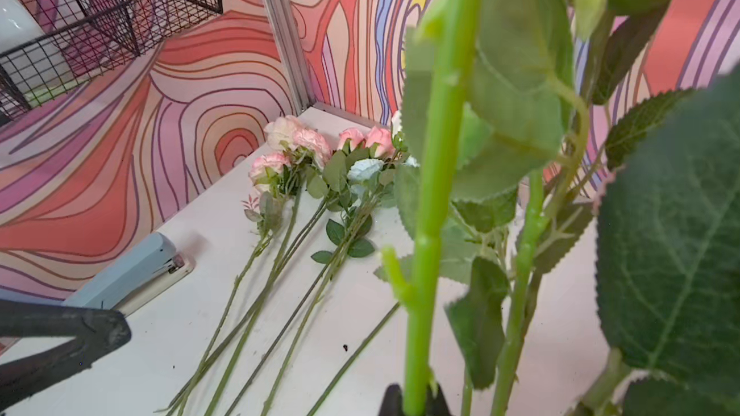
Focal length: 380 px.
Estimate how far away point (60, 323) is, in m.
0.16
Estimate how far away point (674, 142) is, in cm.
7.0
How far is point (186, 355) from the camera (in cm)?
46.8
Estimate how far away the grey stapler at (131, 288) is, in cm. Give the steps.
True size ≈ 6.6 cm
Edge pixels: (113, 262), (143, 305)
Size in pixels = √((143 − 113)² + (305 − 262)²) = 52 px
Distance from the camera = focal length × true size ÷ size in pixels = 380 × 6.6 ÷ 52 = 48.2 cm
